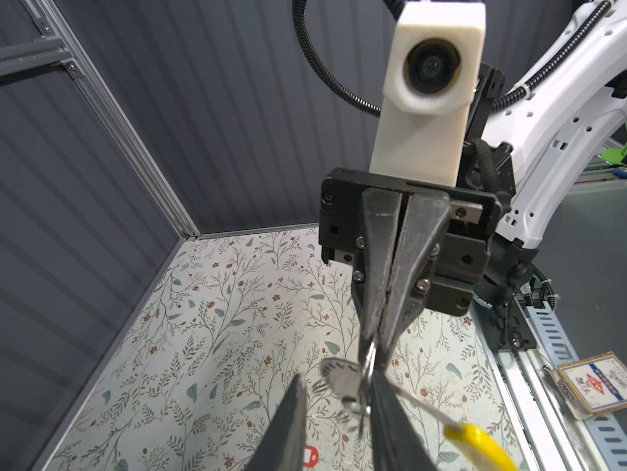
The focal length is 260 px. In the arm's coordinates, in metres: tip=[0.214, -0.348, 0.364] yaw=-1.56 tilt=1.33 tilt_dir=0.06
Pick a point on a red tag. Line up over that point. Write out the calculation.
Red tag: at (314, 453)
Going straight down, the gripper lands: below the image
Error right in the image ≈ -0.097 m
Error up in the image ≈ 0.059 m
Image right, in the arm's axes = (cos(yaw), sin(yaw)) = (cos(-1.56), sin(-1.56)) = (0.011, -1.000)
Image up, in the arm's axes = (-sin(yaw), cos(yaw)) = (1.000, 0.011)
Move = error right × image right + error up × image up = -0.097 × (0.011, -1.000) + 0.059 × (1.000, 0.011) = (0.058, 0.098) m
Goal = tip + move = (0.214, -0.348) + (0.058, 0.098) = (0.272, -0.250) m
Length of the move = √(0.058² + 0.098²) = 0.114 m
Lined up already (within 0.02 m)? 0.114 ≥ 0.02, so no
